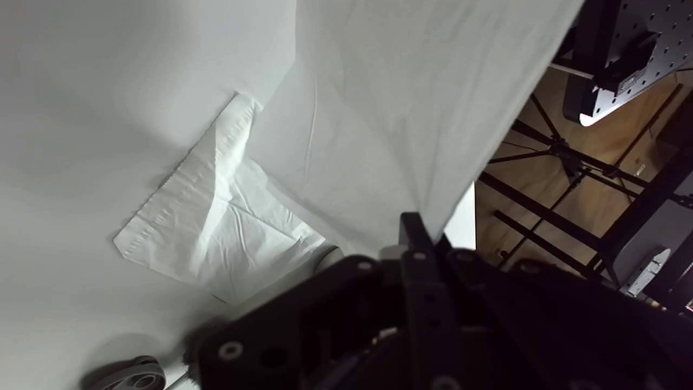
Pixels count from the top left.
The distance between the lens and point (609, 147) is 259.9 cm.
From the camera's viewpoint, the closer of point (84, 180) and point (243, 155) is point (84, 180).
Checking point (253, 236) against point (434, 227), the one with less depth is point (434, 227).
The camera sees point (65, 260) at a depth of 36.7 cm.
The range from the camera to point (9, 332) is 37.3 cm.
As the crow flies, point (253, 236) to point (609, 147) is 282.9 cm.
